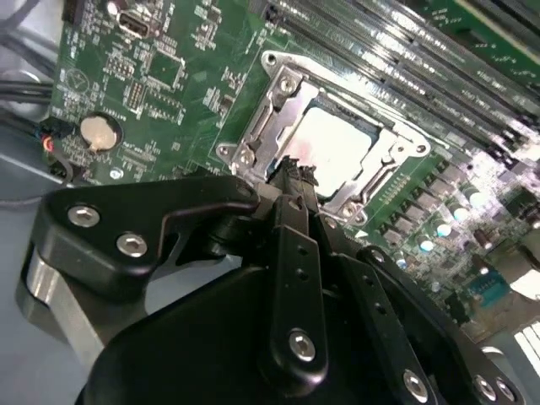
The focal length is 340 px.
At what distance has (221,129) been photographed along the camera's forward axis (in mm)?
184

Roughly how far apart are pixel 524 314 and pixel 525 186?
0.267 feet

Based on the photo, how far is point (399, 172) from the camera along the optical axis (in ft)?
0.627

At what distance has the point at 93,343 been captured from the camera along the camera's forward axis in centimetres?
6.2

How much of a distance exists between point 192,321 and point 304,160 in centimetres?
13.1

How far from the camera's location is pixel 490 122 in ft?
0.557

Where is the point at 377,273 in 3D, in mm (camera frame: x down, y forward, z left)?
(24, 109, -36)

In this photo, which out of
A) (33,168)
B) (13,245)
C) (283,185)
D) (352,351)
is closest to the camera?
(352,351)

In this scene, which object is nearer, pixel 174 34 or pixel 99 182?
pixel 174 34

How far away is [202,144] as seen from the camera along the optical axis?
0.189m

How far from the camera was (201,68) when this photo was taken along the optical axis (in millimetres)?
167

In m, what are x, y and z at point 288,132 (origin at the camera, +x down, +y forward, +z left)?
(-0.036, 0.175, -0.011)

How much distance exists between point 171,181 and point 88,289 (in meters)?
0.038

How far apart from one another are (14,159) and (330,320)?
208 mm

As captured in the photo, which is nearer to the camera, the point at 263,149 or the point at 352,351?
the point at 352,351

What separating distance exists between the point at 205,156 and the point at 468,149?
0.146m

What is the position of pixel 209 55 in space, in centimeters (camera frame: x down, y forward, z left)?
(-7.1, 16.3, 2.9)

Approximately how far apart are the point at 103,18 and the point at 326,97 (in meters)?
0.113

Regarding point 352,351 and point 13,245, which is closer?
point 352,351

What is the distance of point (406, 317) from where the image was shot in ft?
0.326

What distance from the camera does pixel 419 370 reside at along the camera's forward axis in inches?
2.73

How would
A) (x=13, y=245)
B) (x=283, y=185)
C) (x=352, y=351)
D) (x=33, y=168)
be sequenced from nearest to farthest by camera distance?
1. (x=352, y=351)
2. (x=283, y=185)
3. (x=13, y=245)
4. (x=33, y=168)

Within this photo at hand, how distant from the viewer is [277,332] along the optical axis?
0.206 feet
